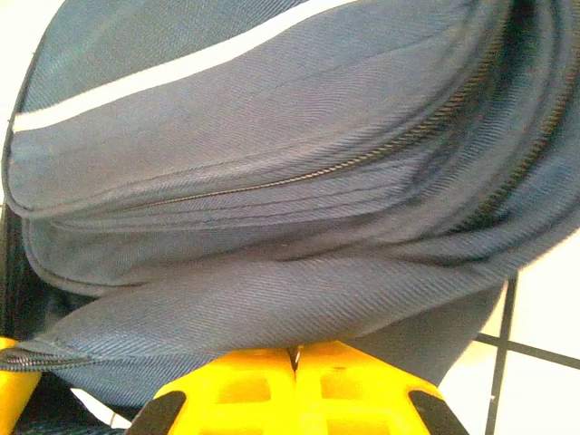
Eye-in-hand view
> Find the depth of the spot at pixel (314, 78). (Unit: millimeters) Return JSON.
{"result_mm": 113}
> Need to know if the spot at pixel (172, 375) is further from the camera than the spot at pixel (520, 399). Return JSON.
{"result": false}
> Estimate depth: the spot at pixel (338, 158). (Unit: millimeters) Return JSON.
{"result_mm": 105}
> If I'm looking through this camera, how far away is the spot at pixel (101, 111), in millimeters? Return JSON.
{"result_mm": 158}
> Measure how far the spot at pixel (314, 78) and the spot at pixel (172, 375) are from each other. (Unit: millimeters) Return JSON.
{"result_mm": 111}
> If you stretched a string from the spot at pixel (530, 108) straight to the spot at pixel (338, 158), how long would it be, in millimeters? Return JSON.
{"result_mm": 57}
